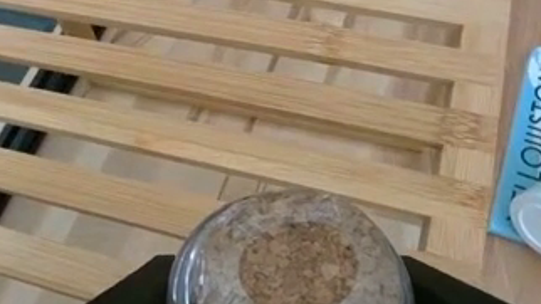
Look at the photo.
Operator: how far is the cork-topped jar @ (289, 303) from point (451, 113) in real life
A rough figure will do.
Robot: Roughly 13 cm.
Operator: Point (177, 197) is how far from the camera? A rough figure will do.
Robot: Roughly 18 cm.
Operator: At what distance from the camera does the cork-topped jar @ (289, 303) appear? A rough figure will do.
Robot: Roughly 8 cm.
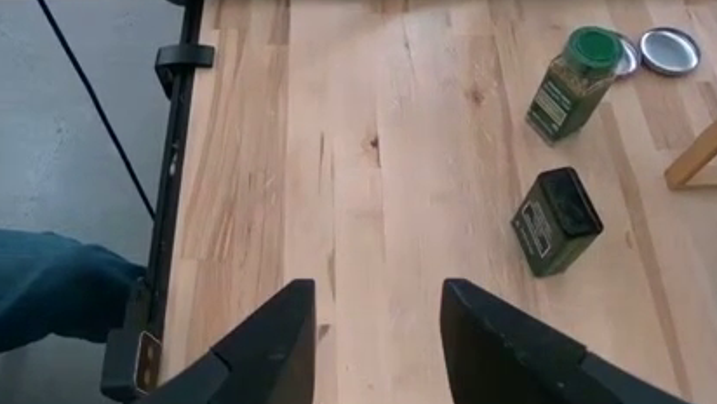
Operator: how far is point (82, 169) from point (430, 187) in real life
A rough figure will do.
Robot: Roughly 111 cm.
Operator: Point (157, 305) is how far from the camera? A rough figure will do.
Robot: Roughly 46 cm.
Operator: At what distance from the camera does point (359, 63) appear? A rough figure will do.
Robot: Roughly 59 cm.
